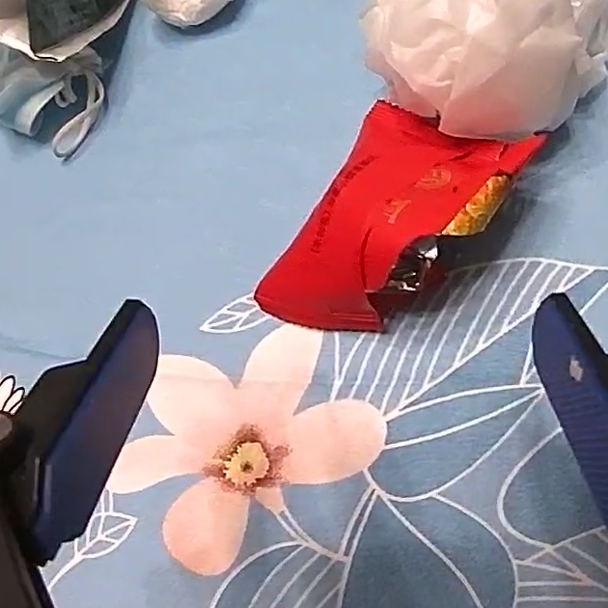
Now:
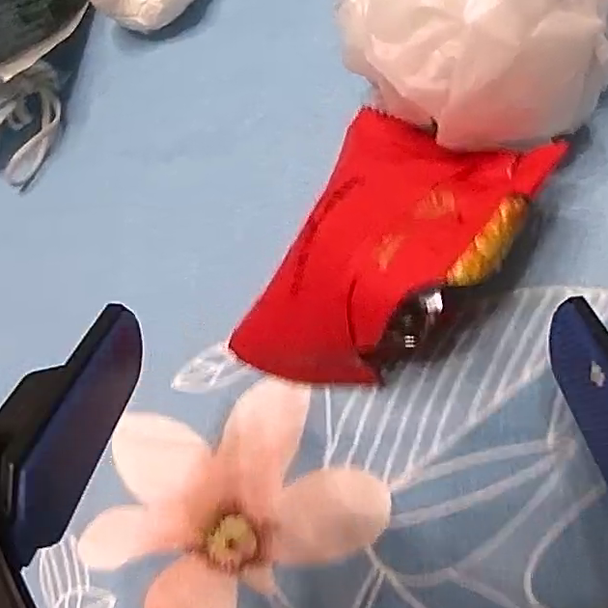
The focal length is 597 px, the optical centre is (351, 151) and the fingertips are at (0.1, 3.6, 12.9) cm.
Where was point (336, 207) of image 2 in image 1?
[354, 179]
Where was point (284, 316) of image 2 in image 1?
[304, 267]
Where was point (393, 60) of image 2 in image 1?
[407, 61]
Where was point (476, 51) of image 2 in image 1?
[474, 57]
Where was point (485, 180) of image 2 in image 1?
[477, 162]
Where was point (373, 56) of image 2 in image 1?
[391, 57]
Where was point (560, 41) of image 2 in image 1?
[543, 54]
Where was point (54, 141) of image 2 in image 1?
[96, 119]
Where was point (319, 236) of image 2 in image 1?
[339, 200]
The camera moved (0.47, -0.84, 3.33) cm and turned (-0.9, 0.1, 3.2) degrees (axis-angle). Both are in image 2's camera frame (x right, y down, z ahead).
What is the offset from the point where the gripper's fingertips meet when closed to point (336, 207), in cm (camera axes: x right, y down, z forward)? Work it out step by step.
In image 1: (354, 179)
Lens distortion: small
Without the rotation = (354, 179) rotated by (0.9, -0.1, -3.2) degrees = (354, 169)
Shift in y = 169 - 207 = -38 px
Pixels from centre = 169 - 151 = 18 px
Depth = (focal length × move down - pixels from centre × move ahead) / shift = (597 × (-0.84) - 18 × 3.33) / (-38) = (-501.48 - 59.94) / (-38) = -561.42 / (-38) = 14.8 cm
Right of the camera = (x - centre x) × depth / focal length = (336 - 351) × 14.8 / 597 = -0.4 cm
Down from the camera = (y - centre y) × depth / focal length = (207 - 151) × 14.8 / 597 = 1.4 cm
From the fingertips = (right, down, depth) - fingertips = (-0.4, 1.4, 14.8) - (0.1, 3.6, 12.9) = (-0.5, -2.2, 1.9) cm
Between the fingers? no
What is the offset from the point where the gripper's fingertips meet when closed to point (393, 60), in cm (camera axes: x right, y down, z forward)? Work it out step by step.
In image 1: (407, 61)
Lens distortion: too large to triangulate
Depth ≈ 14.4 cm
Right of the camera = (x - centre x) × depth / focal length = (393 - 351) × 14.4 / 597 = 1.0 cm
Down from the camera = (y - centre y) × depth / focal length = (60 - 151) × 14.4 / 597 = -2.2 cm
From the fingertips = (right, down, depth) - fingertips = (1.0, -2.2, 14.4) - (0.1, 3.6, 12.9) = (0.9, -5.8, 1.5) cm
Between the fingers? no
